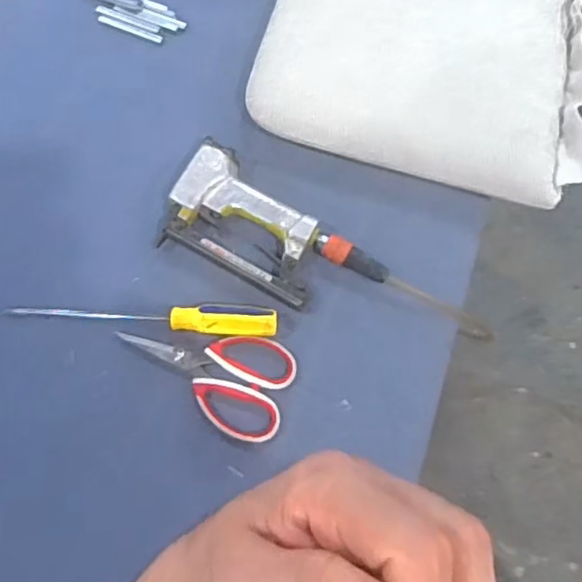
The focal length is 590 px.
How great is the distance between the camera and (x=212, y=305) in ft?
2.104

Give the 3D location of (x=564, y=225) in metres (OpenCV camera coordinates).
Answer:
(0.623, -0.169, 1.452)

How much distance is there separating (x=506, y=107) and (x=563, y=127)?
0.076 metres

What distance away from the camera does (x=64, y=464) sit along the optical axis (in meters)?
0.618

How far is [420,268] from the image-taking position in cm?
70.6

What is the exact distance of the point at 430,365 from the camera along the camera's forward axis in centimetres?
67.2

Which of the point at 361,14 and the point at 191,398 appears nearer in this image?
the point at 191,398

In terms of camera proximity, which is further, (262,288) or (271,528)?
(262,288)

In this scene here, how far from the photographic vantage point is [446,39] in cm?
70.9

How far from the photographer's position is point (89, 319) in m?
0.650

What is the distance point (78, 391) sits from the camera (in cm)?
63.1

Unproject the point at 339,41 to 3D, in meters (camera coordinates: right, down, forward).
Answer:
(0.057, -0.306, 0.687)

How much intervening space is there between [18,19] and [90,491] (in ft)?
2.015

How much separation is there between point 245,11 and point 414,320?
0.468 m

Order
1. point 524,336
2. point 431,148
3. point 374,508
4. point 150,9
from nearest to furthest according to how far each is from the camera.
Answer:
point 374,508
point 431,148
point 150,9
point 524,336

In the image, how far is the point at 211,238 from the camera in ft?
2.264

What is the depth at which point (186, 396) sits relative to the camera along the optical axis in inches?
25.02

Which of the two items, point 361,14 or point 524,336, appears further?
point 524,336

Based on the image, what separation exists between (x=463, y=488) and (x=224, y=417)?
2.810 feet

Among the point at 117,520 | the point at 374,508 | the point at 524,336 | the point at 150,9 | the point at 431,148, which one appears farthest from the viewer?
the point at 524,336

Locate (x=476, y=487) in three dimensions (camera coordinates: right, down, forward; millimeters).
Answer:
(358, 374, 1346)

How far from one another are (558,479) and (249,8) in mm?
1116

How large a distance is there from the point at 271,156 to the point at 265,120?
1.93 inches
